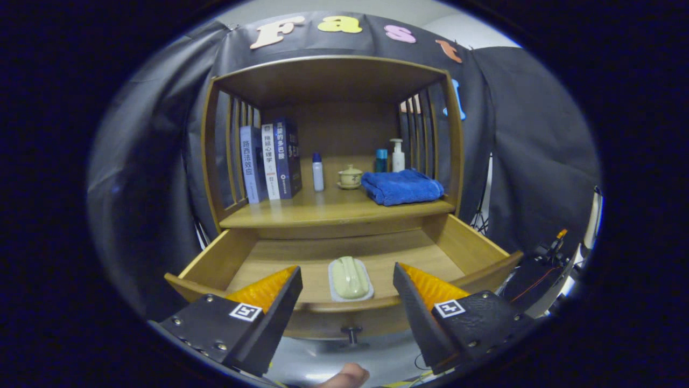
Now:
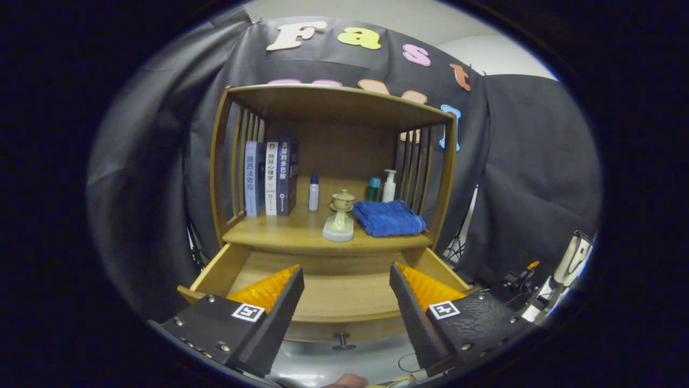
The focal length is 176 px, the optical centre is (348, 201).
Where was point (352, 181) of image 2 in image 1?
[357, 157]
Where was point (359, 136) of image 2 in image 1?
[358, 102]
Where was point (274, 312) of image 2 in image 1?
on the gripper
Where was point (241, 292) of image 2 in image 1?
on the gripper
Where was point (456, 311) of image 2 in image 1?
on the gripper
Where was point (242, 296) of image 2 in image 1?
on the gripper
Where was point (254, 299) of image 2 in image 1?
on the gripper
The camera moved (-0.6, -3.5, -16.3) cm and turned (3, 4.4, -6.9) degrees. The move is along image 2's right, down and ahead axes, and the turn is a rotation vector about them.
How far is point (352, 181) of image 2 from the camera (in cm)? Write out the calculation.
Same point in image 1: (357, 157)
Lens distortion: too large to triangulate
Depth ~ 71.8 cm
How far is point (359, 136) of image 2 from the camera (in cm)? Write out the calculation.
Same point in image 1: (358, 102)
Lens distortion: too large to triangulate
Depth ~ 67.4 cm
